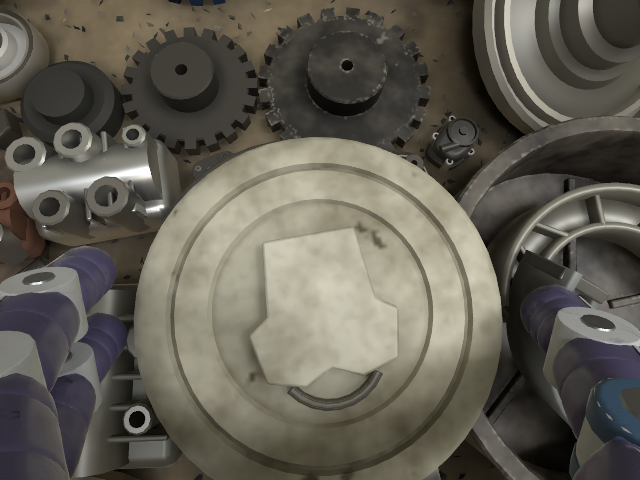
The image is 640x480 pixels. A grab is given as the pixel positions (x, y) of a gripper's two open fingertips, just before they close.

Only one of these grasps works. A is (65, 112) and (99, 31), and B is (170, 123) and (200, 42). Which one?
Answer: B

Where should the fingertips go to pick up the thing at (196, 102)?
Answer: [[138, 104], [235, 62]]

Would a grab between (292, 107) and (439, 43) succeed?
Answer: No

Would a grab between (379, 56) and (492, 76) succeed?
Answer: No

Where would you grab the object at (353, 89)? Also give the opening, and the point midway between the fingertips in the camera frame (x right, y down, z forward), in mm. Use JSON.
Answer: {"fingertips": [[286, 69], [404, 90]], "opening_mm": 62, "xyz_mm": [13, -83, 204]}

